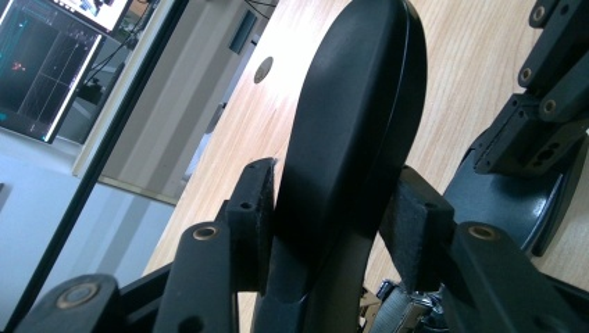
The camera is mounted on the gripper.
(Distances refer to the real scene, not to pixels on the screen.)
Distance of the point at [531, 201] relative to the point at [197, 188]?
45.0cm
Is the point at [531, 201] nearer to the camera than the point at [204, 208], or the other way round?
the point at [531, 201]
The point at [168, 182] closer than the point at [239, 253]? Yes or no?
no
Say which is more distant from the camera: the point at [410, 208] or the point at [197, 188].
the point at [197, 188]
Estimate the distance from the camera to the point at [328, 257].
7.9cm
Taking depth into account, what's the distance between the point at [204, 208] and the point at [328, 257]?
39.8cm
